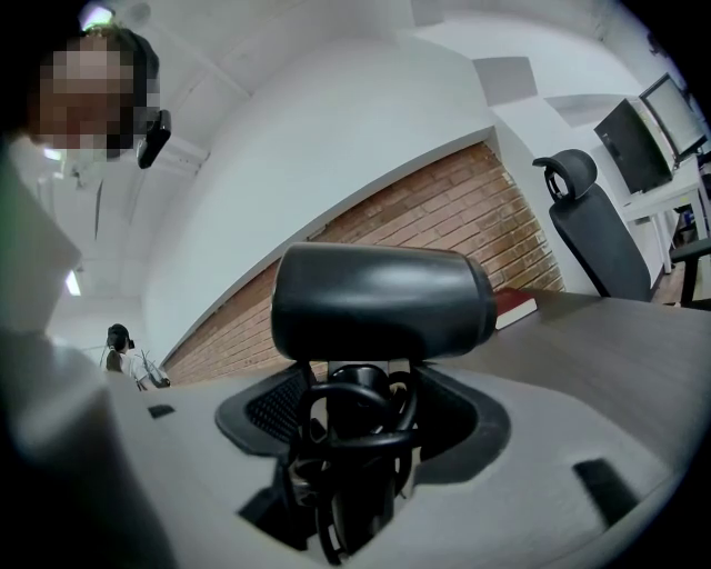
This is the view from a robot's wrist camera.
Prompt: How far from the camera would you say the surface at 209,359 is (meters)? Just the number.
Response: 1.204

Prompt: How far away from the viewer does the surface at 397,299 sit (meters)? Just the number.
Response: 0.084

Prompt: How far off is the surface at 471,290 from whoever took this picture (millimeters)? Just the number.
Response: 86

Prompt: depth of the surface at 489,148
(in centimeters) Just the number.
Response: 56.2

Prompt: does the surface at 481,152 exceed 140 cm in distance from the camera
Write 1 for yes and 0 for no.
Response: 0

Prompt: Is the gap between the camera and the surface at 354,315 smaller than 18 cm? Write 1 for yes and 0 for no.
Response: 1

